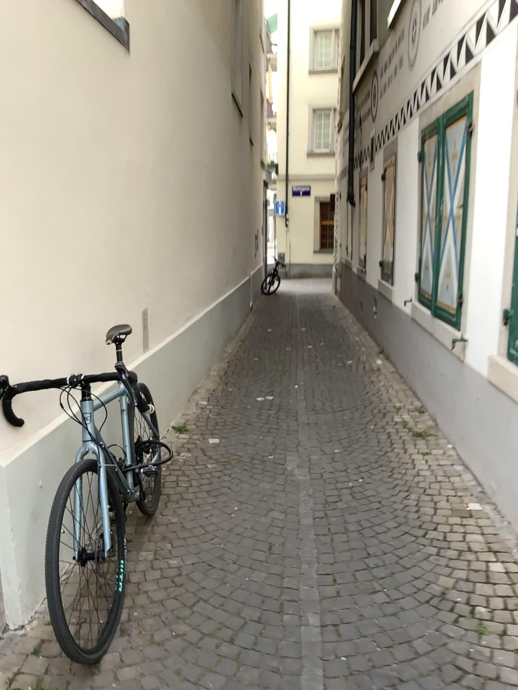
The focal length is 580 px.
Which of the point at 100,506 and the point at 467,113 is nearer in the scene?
the point at 100,506

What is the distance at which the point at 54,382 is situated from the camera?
7.06ft

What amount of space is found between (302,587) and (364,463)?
57.0 inches

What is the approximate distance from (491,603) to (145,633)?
137 cm

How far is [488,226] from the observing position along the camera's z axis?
3.33 m

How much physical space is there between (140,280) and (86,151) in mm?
1038

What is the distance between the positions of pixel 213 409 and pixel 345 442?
1.27 m

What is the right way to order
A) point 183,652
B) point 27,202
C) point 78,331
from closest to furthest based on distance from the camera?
point 183,652 → point 27,202 → point 78,331

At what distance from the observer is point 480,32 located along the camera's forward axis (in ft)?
11.1

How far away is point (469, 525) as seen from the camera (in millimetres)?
2928

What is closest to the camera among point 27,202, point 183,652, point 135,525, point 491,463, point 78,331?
point 183,652

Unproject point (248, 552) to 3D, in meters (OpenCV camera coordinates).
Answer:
(-0.06, 1.00, 2.74)

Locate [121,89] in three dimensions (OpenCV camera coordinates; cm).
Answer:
(-79, -145, 329)

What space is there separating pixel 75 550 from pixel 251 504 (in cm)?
131

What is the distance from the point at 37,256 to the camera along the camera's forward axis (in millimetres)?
2309

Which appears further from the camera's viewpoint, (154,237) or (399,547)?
(154,237)

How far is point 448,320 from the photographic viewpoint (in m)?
4.34

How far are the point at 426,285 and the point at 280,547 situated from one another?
2.77 m

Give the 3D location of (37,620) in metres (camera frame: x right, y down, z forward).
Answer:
(-0.84, 1.04, 2.16)

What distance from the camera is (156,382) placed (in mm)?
4191

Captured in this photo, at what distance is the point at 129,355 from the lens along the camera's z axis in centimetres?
365

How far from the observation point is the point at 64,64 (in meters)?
2.52

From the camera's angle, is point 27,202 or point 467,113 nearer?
point 27,202
